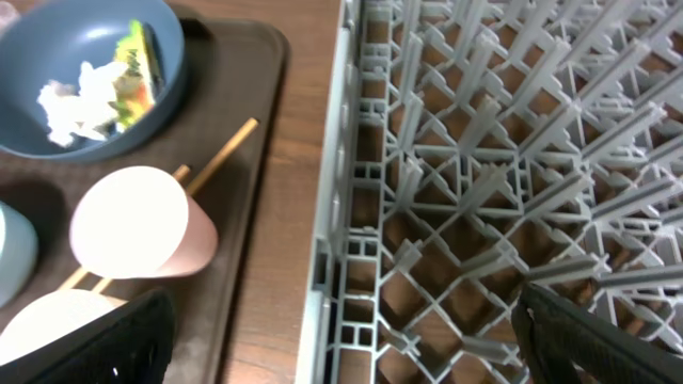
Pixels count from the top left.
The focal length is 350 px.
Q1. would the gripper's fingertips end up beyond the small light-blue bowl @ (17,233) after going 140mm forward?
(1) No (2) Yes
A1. (1) No

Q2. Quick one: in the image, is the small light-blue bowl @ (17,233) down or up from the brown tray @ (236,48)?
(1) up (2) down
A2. (2) down

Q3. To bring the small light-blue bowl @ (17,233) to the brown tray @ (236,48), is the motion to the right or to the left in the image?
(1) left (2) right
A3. (2) right

